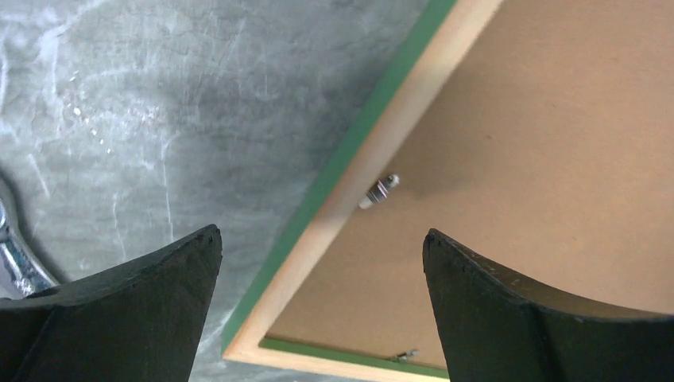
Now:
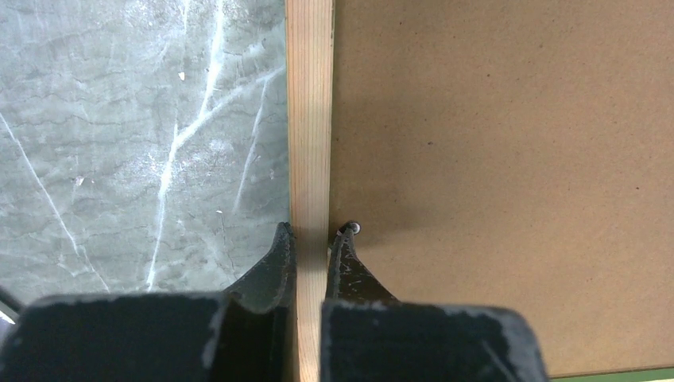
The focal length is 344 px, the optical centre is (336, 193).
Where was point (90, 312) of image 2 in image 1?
on the gripper
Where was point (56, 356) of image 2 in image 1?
on the gripper
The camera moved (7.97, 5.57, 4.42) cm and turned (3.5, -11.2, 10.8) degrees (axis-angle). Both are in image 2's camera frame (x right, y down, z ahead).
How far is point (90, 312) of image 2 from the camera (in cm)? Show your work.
Match in image 1: it moves with the camera, so can't triangulate
Estimated depth: about 3.3 cm
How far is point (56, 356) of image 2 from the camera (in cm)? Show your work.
Match in image 1: it moves with the camera, so can't triangulate
Estimated depth: about 3.0 cm
